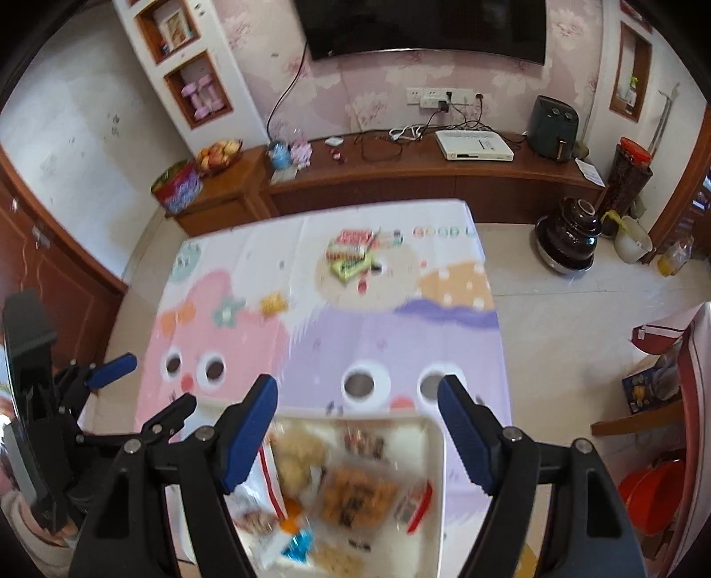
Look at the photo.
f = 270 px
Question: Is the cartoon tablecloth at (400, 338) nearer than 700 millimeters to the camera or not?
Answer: Yes.

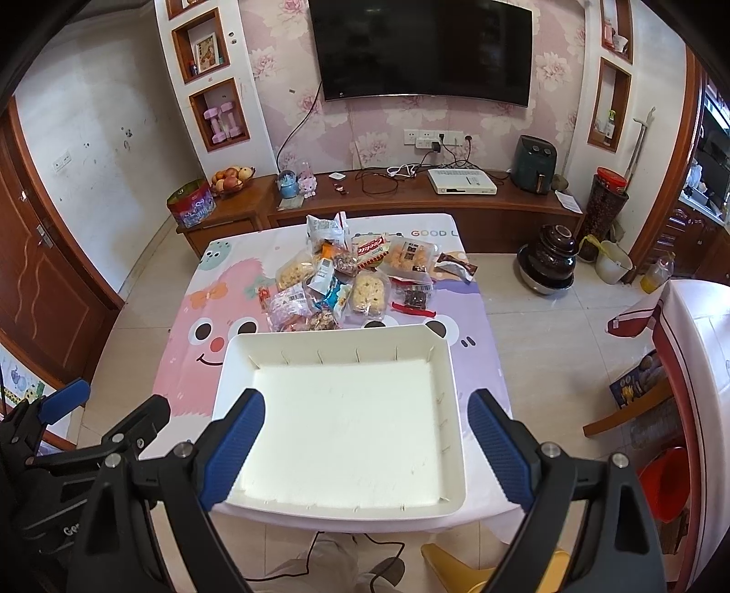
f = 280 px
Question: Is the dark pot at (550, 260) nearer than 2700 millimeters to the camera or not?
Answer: Yes.

